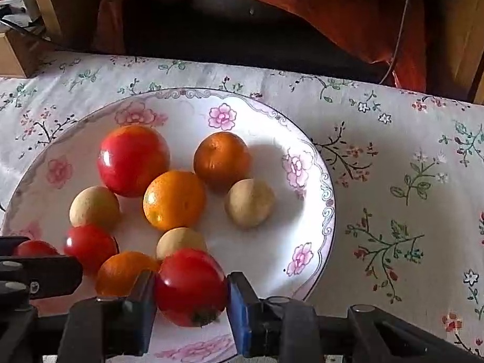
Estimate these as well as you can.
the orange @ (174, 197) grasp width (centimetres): 3.3
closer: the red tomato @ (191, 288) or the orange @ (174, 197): red tomato
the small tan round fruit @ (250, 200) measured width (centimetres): 2.7
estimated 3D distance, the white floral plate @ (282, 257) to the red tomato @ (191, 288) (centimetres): 7.6
